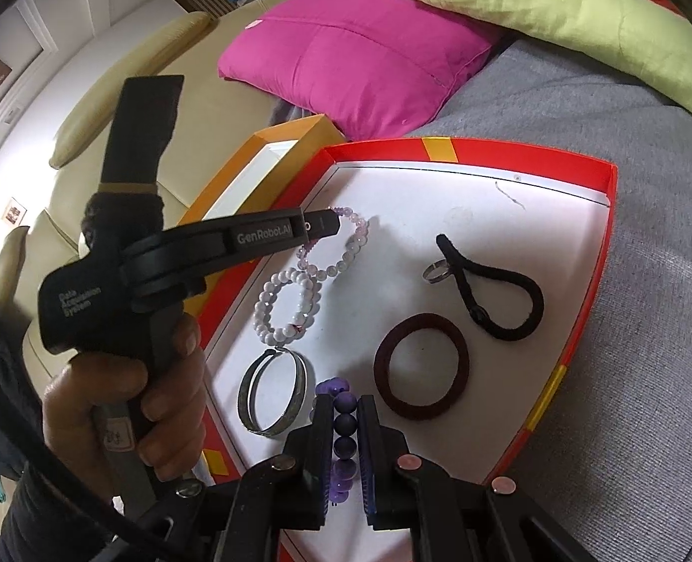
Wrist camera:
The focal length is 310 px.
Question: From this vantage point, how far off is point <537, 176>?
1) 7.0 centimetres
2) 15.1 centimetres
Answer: 2

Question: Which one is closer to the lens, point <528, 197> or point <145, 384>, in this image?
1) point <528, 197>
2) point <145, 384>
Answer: 2

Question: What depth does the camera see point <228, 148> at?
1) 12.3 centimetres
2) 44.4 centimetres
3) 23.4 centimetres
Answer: 2

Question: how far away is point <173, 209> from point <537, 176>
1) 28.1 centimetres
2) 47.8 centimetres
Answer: 2

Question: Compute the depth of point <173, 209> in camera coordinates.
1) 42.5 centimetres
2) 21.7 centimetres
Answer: 1

